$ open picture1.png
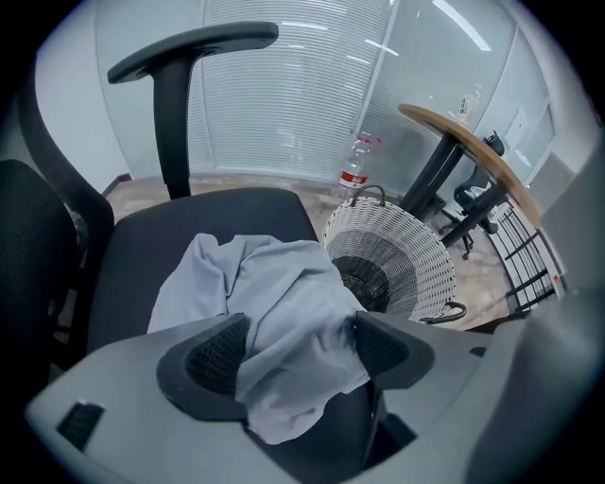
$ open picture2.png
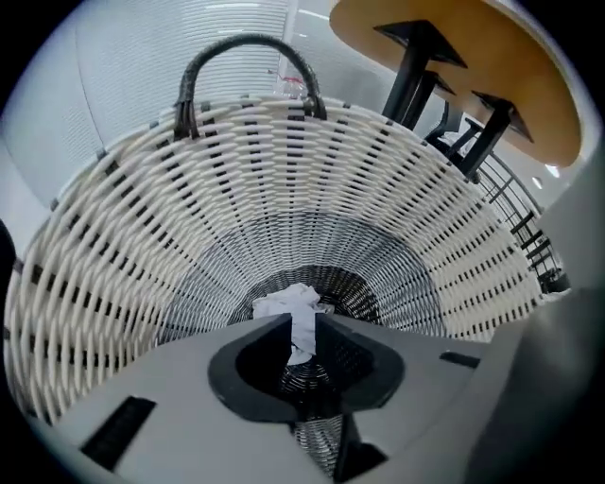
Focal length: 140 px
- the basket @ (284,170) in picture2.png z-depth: 14 centimetres
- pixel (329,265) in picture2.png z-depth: 31 centimetres
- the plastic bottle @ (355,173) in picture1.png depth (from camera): 87 centimetres
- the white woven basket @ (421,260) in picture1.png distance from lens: 45 centimetres
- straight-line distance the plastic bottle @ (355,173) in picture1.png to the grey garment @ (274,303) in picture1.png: 101 centimetres
